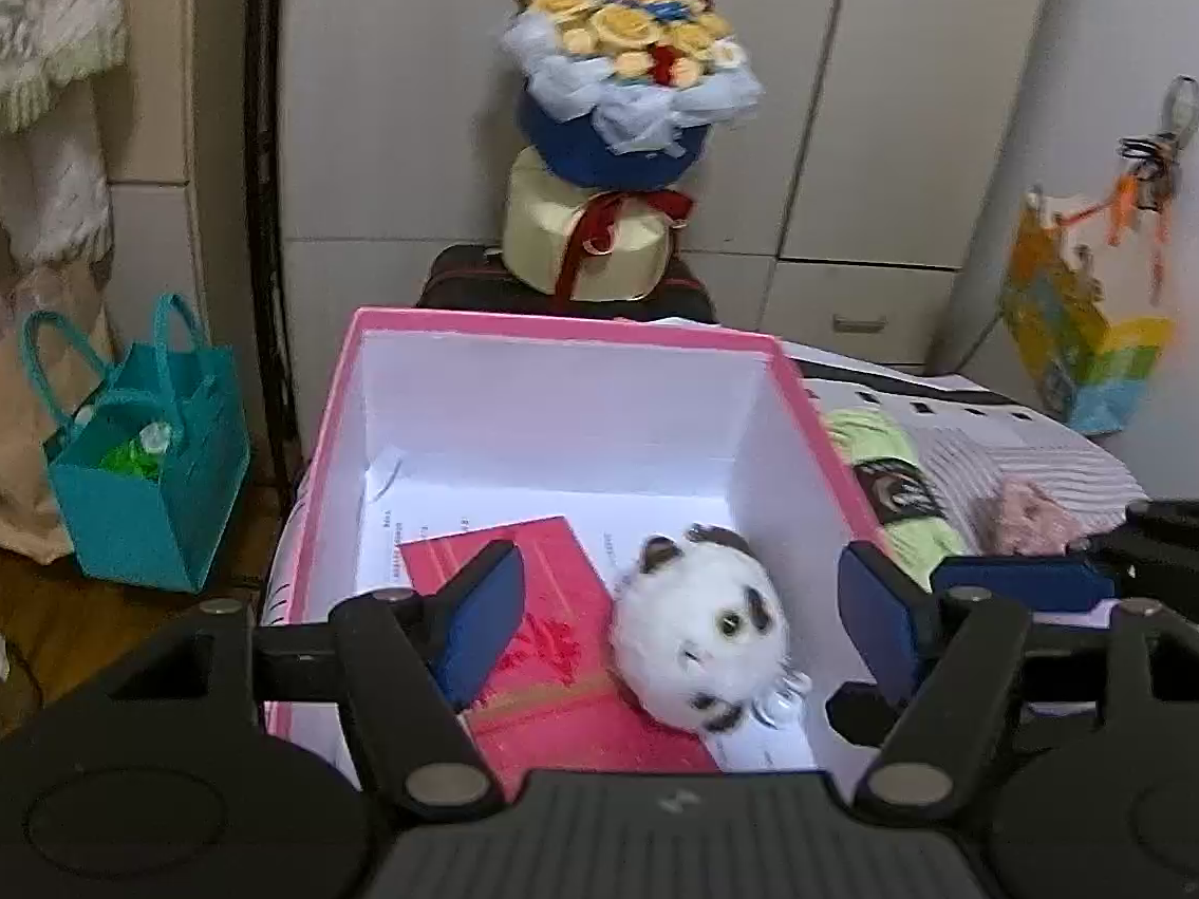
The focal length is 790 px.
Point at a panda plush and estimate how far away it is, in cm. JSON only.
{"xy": [696, 623], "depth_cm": 28.4}
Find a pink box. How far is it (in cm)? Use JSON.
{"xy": [632, 432], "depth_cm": 40.5}
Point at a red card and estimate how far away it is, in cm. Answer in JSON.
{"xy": [549, 709], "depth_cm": 30.6}
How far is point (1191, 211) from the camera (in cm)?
79.1
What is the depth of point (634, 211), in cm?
84.5
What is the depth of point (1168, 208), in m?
0.82
